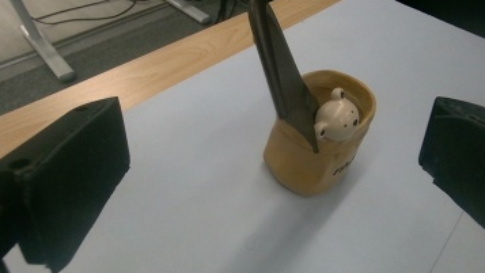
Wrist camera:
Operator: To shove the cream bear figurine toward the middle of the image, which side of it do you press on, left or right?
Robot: right
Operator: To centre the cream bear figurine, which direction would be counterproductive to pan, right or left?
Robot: left
